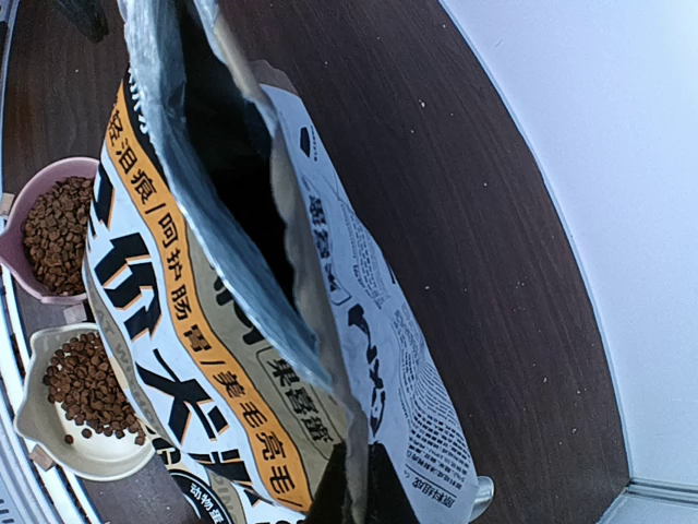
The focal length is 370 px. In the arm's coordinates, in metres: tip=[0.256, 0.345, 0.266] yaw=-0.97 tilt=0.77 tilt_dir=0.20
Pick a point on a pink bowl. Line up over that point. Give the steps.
Pink bowl: at (79, 166)
Going straight down, the gripper lands at: (261, 392)
Error right in the image: about -0.185 m
Error up in the image: about 0.181 m
Image right, in the arm's axes = (cos(yaw), sin(yaw)) = (cos(-0.97), sin(-0.97)) = (0.565, -0.825)
Image up, in the arm's axes = (-sin(yaw), cos(yaw)) = (0.825, 0.565)
Move = error right * image right + error up * image up = -0.185 * (0.565, -0.825) + 0.181 * (0.825, 0.565) = (0.045, 0.255) m
Target = tip + move = (0.256, 0.345) + (0.045, 0.255) = (0.301, 0.600) m
Distance to move = sqrt(0.045^2 + 0.255^2) = 0.259 m
Lined up to begin with (within 0.02 m)? 0.259 >= 0.02, so no
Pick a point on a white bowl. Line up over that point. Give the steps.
White bowl: at (100, 457)
Going straight down, the gripper lands at: (261, 392)
Error right in the image: about -0.147 m
Error up in the image: about -0.066 m
Image right, in the arm's axes = (cos(yaw), sin(yaw)) = (cos(-0.97), sin(-0.97)) = (0.565, -0.825)
Image up, in the arm's axes = (-sin(yaw), cos(yaw)) = (0.825, 0.565)
Move = error right * image right + error up * image up = -0.147 * (0.565, -0.825) + (-0.066) * (0.825, 0.565) = (-0.138, 0.084) m
Target = tip + move = (0.256, 0.345) + (-0.138, 0.084) = (0.118, 0.429) m
Distance to move = sqrt((-0.138)^2 + 0.084^2) = 0.162 m
Lined up to begin with (within 0.02 m)? 0.162 >= 0.02, so no
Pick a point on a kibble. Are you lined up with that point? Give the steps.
Kibble: at (55, 226)
Going straight down, the gripper lands at: (261, 392)
Error right in the image: about -0.194 m
Error up in the image: about 0.123 m
Image right, in the arm's axes = (cos(yaw), sin(yaw)) = (cos(-0.97), sin(-0.97)) = (0.565, -0.825)
Image up, in the arm's axes = (-sin(yaw), cos(yaw)) = (0.825, 0.565)
Move = error right * image right + error up * image up = -0.194 * (0.565, -0.825) + 0.123 * (0.825, 0.565) = (-0.008, 0.230) m
Target = tip + move = (0.256, 0.345) + (-0.008, 0.230) = (0.248, 0.575) m
Distance to move = sqrt((-0.008)^2 + 0.230^2) = 0.230 m
Lined up (within 0.02 m)? 0.230 >= 0.02, so no
